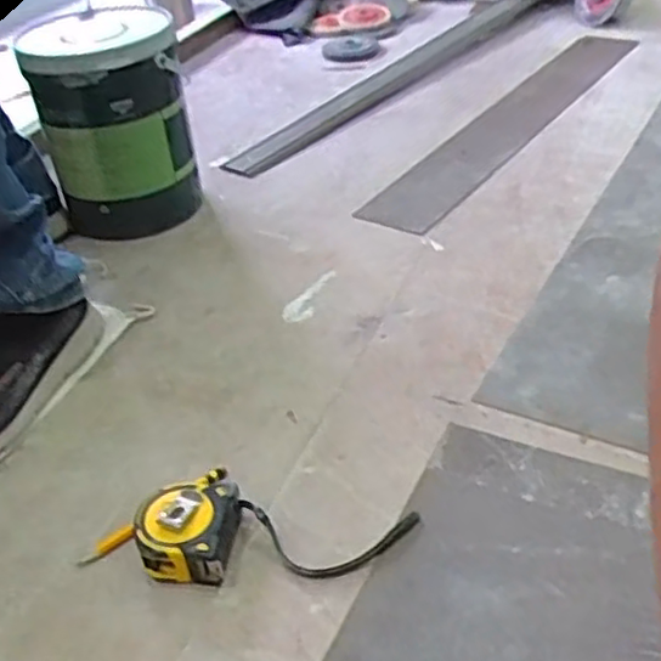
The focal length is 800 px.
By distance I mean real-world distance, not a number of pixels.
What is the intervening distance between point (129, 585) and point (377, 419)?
23.1 cm

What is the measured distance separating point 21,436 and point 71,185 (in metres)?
0.31

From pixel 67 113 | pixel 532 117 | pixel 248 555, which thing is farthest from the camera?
pixel 532 117

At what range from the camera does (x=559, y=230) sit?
861mm

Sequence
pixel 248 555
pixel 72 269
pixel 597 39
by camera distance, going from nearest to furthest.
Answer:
pixel 248 555
pixel 72 269
pixel 597 39

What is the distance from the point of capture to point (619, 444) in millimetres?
612

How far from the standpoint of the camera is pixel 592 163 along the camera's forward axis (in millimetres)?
975

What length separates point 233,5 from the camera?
1315 mm

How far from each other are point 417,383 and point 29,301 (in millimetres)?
325

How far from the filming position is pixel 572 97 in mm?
1125

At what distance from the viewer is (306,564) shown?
20.97 inches

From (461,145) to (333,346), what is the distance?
0.42m

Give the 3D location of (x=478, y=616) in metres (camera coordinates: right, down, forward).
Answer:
(0.093, 0.180, 0.499)

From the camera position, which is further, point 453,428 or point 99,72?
point 99,72

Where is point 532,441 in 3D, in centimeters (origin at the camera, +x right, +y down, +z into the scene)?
(15.8, 8.7, 62.3)

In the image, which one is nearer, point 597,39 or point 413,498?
point 413,498

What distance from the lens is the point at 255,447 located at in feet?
2.06

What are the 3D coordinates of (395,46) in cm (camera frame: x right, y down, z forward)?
(10.5, -46.0, 130.6)

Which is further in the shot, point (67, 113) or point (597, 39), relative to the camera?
point (597, 39)

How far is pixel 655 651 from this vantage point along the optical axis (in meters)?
0.47

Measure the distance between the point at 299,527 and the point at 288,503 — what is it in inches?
0.87

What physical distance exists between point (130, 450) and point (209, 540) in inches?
5.67

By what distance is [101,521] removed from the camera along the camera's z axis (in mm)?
572
